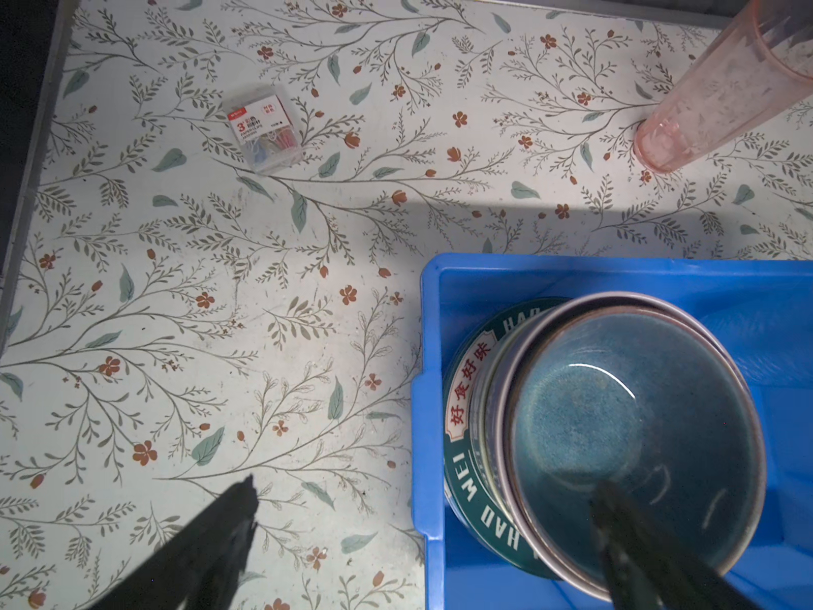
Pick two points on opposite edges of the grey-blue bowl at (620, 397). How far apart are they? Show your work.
Actual span: about 15.1 cm
Edge pixels: (493, 470), (755, 412)
Apparent span = sqrt((755 - 493)^2 + (470 - 412)^2) = 268 px
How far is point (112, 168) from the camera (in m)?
0.32
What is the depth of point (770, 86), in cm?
25.3
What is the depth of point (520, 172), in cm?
36.2
